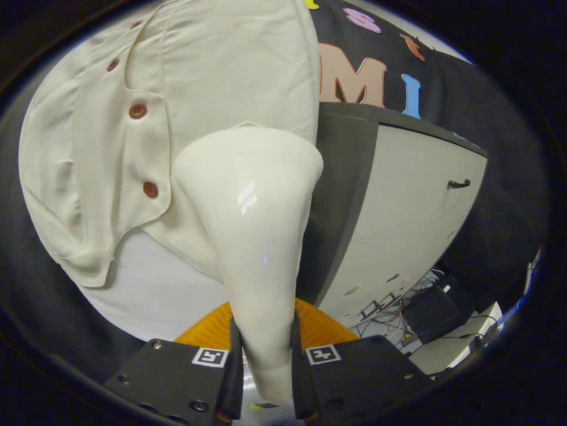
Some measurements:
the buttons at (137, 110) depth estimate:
9.4 cm.
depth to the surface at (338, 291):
29.6 cm.
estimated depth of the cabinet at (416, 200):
20.7 cm.
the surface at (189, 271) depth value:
17.2 cm.
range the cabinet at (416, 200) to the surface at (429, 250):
27.4 cm.
